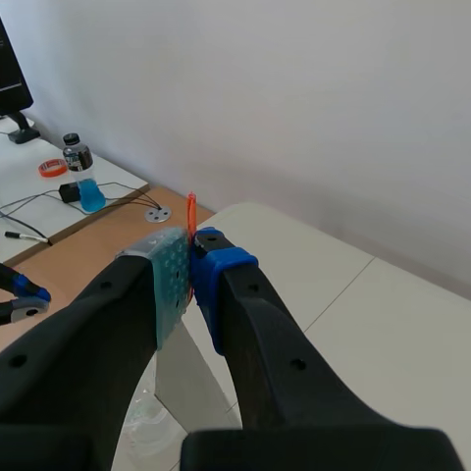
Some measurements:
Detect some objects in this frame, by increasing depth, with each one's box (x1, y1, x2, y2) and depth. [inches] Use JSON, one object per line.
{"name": "plastic bottle", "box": [63, 133, 106, 212], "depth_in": 39.7}
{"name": "orange tape roll", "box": [38, 159, 68, 178], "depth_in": 51.4}

